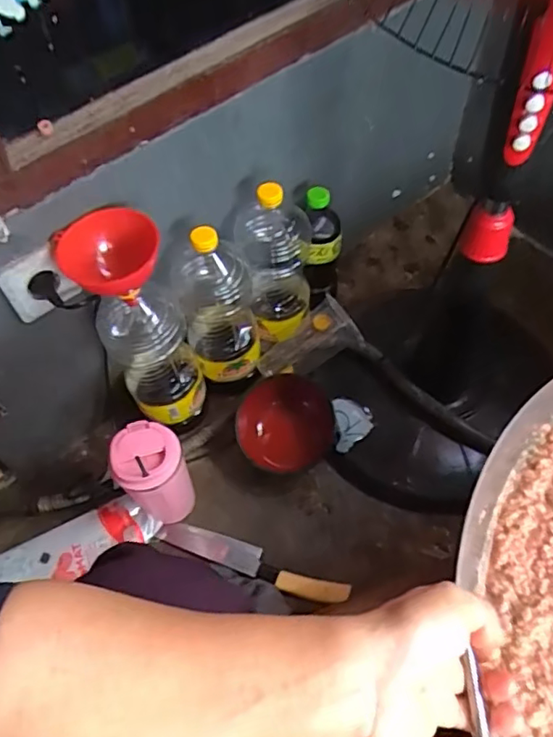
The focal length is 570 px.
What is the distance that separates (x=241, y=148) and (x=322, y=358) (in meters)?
0.32

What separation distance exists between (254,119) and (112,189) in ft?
0.65

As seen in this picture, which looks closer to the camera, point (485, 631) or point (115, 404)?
point (485, 631)

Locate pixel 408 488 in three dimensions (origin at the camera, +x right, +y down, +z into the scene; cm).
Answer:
(18.5, 16.9, 80.1)

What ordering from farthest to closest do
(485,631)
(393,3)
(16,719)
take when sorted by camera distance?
(393,3) > (485,631) > (16,719)

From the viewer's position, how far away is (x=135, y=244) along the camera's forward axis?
613 millimetres

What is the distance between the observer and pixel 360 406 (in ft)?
2.78

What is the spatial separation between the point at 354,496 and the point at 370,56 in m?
0.59

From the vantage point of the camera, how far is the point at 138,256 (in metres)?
0.62

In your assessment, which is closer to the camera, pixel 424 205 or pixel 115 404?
pixel 115 404

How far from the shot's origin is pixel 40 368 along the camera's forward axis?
0.75 meters

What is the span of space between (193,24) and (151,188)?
0.18 m

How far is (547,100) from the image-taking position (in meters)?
0.46

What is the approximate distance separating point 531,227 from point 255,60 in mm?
618

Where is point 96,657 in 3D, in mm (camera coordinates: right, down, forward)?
(-83, 133, 262)

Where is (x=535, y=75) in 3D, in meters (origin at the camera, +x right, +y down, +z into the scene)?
(0.203, -0.230, 0.448)

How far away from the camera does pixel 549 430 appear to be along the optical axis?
0.54 m

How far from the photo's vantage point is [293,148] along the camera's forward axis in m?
0.79

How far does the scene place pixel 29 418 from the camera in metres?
0.81

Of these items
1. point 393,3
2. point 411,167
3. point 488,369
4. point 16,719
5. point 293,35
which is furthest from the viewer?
point 411,167

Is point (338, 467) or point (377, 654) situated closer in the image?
point (377, 654)

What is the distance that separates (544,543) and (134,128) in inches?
22.21

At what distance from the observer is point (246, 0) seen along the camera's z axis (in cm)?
57.5
